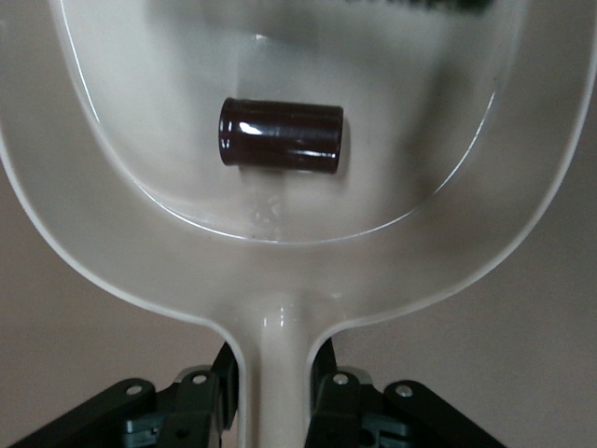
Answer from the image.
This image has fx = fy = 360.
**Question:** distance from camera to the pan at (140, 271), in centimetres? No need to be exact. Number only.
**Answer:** 16

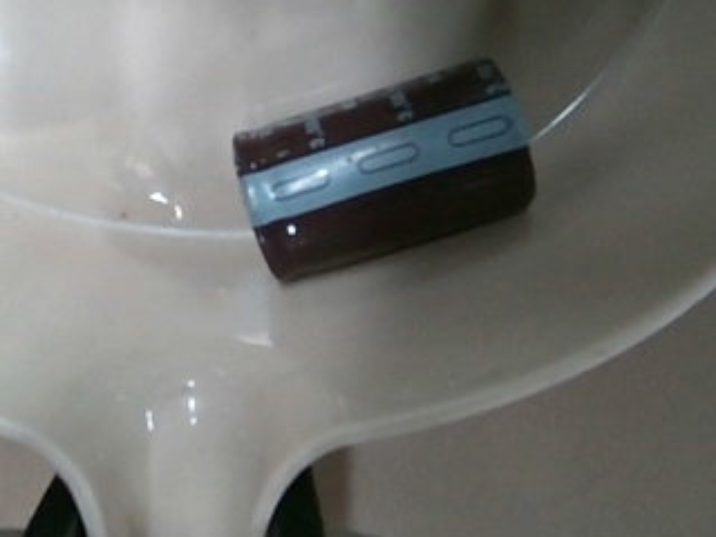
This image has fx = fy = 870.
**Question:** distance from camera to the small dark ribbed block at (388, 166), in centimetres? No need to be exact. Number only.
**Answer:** 18

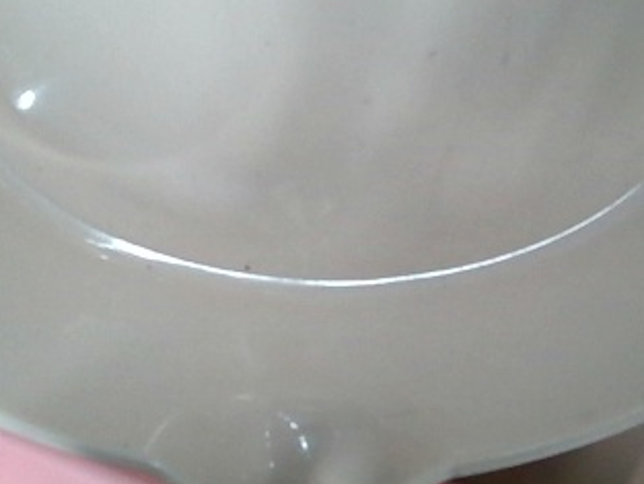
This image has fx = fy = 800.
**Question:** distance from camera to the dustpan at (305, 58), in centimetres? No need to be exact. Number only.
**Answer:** 19

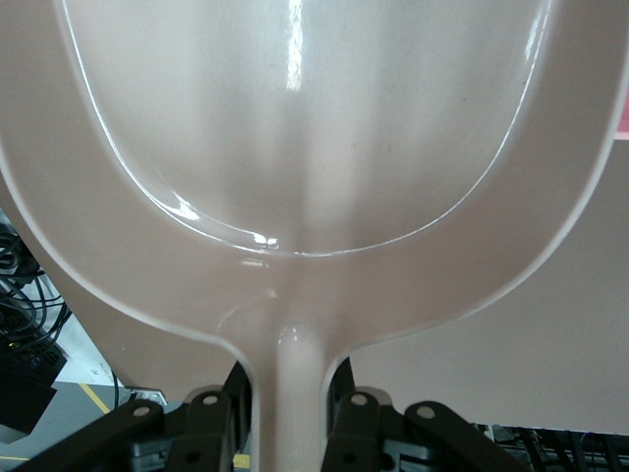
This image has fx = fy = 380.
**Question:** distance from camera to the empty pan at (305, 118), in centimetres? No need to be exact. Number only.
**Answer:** 19

